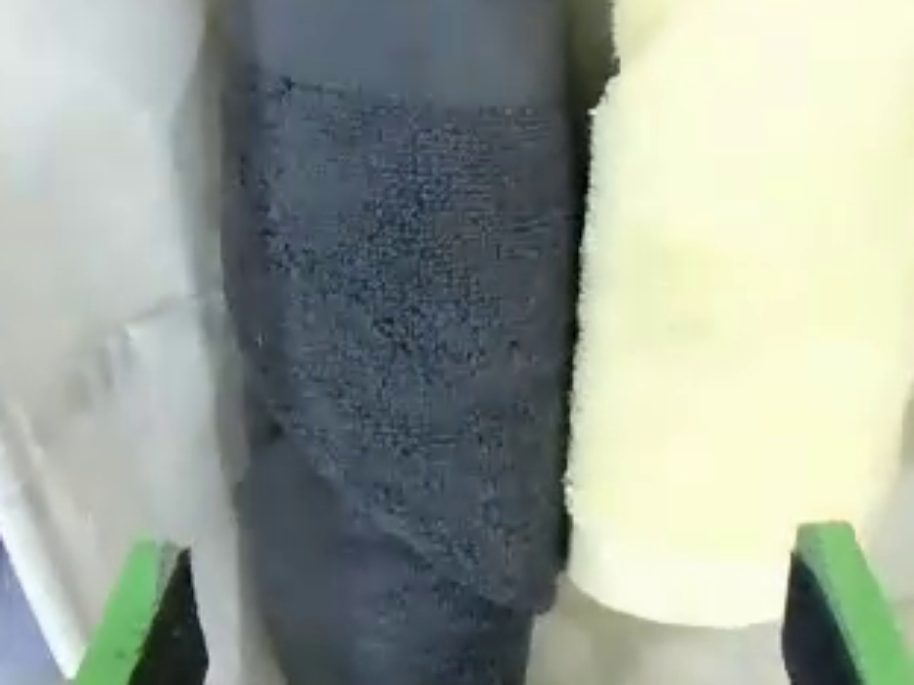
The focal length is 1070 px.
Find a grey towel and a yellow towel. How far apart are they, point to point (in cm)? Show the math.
Grey towel: pixel (395, 307), depth ≈ 21.1 cm
Yellow towel: pixel (786, 101), depth ≈ 17.8 cm
Gap across the image ≈ 7.9 cm
Depth gap = 21.1 - 17.8 = 3.3 cm
Straight-line distance = √(gap across the image² + depth gap²) = √(7.9² + 3.3²) = 8.6 cm
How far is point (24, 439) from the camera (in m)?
0.19
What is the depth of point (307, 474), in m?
0.23
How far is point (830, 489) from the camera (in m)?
0.20
